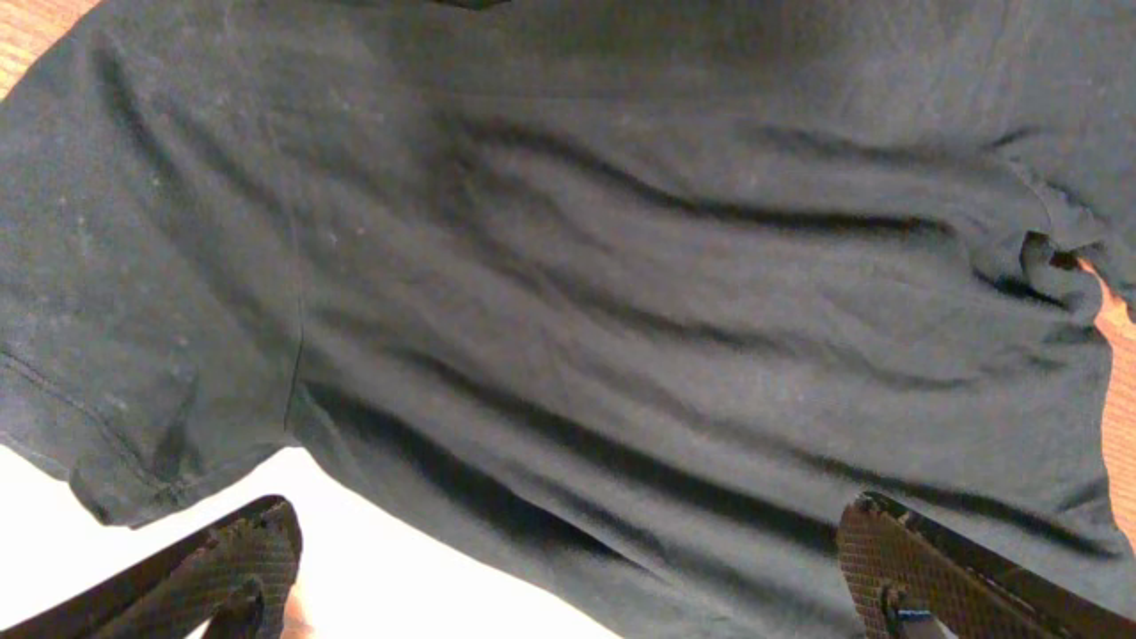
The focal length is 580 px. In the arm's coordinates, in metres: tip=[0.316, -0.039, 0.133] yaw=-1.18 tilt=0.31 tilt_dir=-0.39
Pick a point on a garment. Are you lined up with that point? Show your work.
Garment: pixel (609, 260)
Spot straight below the gripper: (492, 320)
Gap right in the picture ~ 0.048 m
Gap up in the picture ~ 0.025 m
Picture right, in the arm's axes = (cos(yaw), sin(yaw)) = (cos(-1.18), sin(-1.18)) = (0.381, -0.925)
Picture up, in the arm's axes = (-sin(yaw), cos(yaw)) = (0.925, 0.381)
Move = gap right * picture right + gap up * picture up = 0.048 * (0.381, -0.925) + 0.025 * (0.925, 0.381) = (0.041, -0.035) m
Goal = tip + move = (0.316, -0.039) + (0.041, -0.035) = (0.357, -0.074) m
Distance to move = sqrt(0.041**2 + (-0.035)**2) = 0.054 m
Lined up (within 0.02 m)? 0.054 >= 0.02, so no
